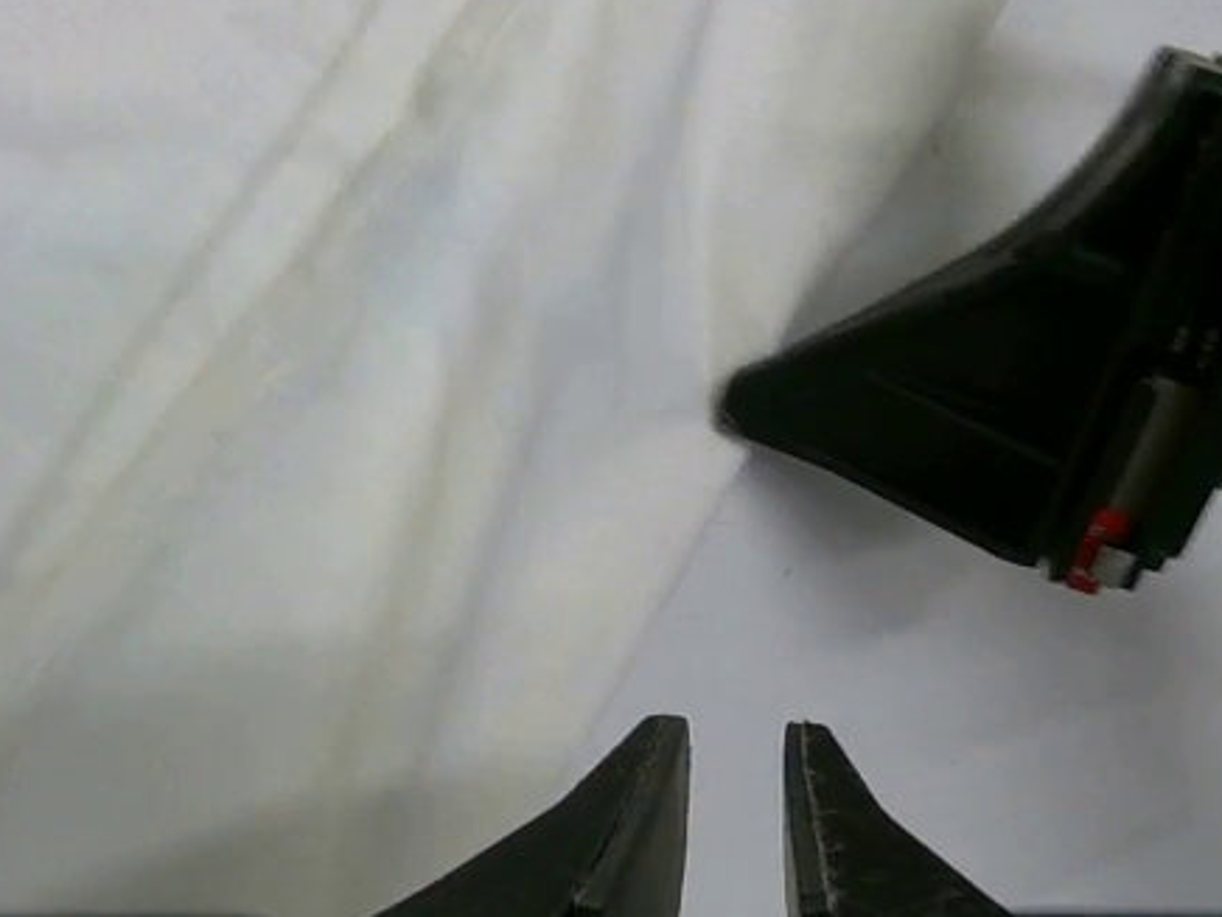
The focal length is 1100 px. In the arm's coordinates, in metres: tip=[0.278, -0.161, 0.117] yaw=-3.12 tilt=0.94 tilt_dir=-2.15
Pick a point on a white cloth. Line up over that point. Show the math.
White cloth: at (234, 444)
Spot straight below the gripper: (448, 641)
Gap right in the image ≈ -0.039 m
Gap up in the image ≈ 0.041 m
Image right, in the arm's axes = (cos(yaw), sin(yaw)) = (cos(-3.12), sin(-3.12)) = (-1.000, -0.022)
Image up, in the arm's axes = (-sin(yaw), cos(yaw)) = (0.022, -1.000)
Move = gap right × image right + gap up × image up = -0.039 × (-1.000, -0.022) + 0.041 × (0.022, -1.000) = (0.040, -0.040) m
New position = tip + move = (0.278, -0.161) + (0.040, -0.040) = (0.318, -0.201) m
Distance to move = √(0.040² + (-0.040)²) = 0.057 m
Already lined up (within 0.02 m)? 0.057 ≥ 0.02, so no
